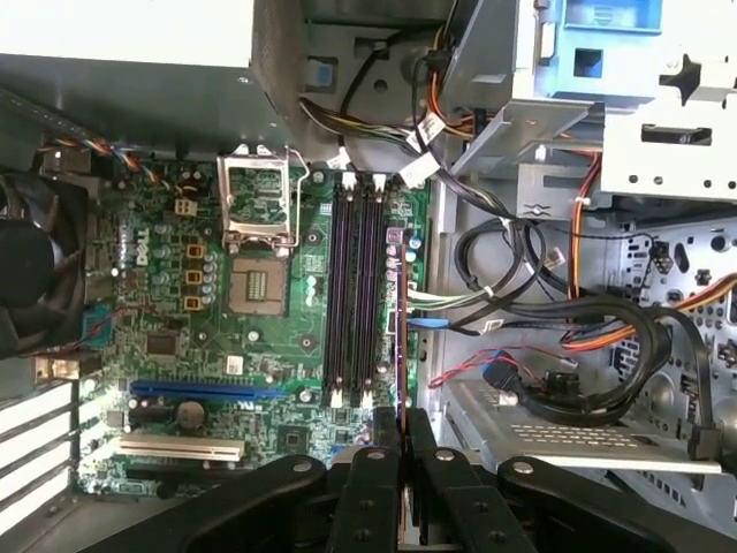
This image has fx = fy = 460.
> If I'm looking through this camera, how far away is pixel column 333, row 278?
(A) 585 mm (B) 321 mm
B
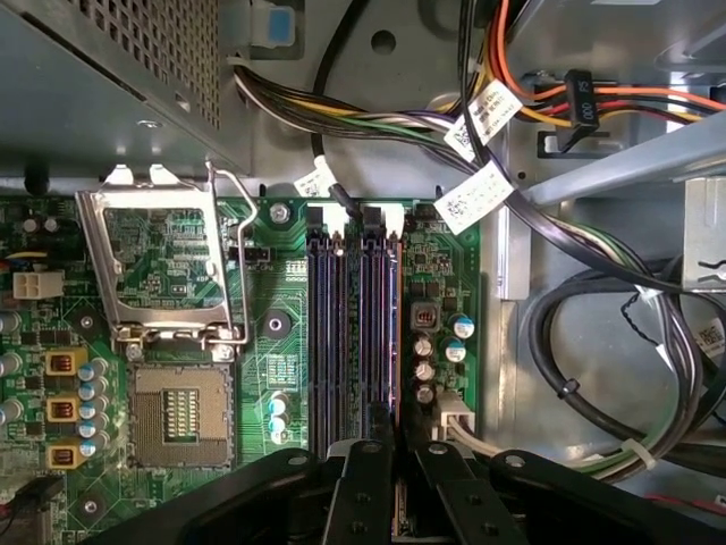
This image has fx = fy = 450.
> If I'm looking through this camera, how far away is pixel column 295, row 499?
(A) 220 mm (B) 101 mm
B
